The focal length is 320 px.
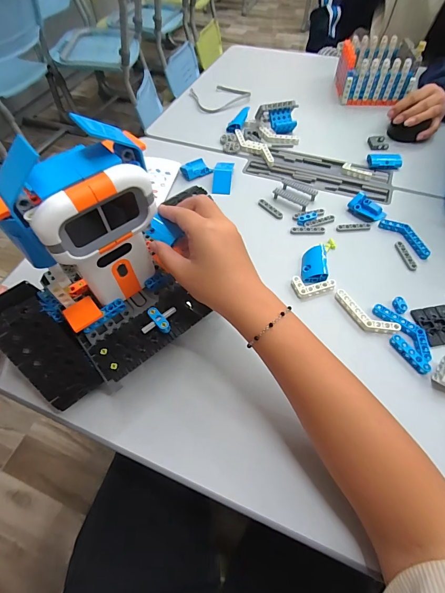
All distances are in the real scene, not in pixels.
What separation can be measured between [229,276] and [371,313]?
0.21 metres

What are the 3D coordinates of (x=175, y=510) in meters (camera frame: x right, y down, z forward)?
(-0.072, 0.330, 0.486)

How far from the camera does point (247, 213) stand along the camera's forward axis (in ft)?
1.60

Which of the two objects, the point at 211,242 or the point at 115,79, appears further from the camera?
the point at 115,79

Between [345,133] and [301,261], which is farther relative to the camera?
[345,133]

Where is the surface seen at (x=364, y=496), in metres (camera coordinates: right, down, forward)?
(0.108, 0.151, 0.239)

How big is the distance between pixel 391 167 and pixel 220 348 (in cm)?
42.9

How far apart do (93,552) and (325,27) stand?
123.2 centimetres

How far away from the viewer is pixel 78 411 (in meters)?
0.33

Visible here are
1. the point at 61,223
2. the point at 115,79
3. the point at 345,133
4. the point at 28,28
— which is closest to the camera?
the point at 61,223

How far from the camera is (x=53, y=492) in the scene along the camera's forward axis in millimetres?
819

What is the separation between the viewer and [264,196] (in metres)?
0.50

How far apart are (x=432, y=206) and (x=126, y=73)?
4.550ft

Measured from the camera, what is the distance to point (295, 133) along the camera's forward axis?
0.59 m

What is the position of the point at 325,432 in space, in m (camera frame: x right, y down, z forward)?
(0.082, 0.109, 0.252)

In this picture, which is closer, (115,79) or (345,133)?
(345,133)

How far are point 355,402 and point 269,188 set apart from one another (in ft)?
1.19

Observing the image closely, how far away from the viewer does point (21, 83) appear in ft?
4.27

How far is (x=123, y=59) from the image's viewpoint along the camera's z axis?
50.83 inches

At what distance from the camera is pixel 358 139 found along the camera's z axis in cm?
57.4

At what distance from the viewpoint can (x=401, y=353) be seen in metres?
0.35

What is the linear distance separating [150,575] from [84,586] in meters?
0.08

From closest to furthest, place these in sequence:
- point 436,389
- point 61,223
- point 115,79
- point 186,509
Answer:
point 61,223 → point 436,389 → point 186,509 → point 115,79
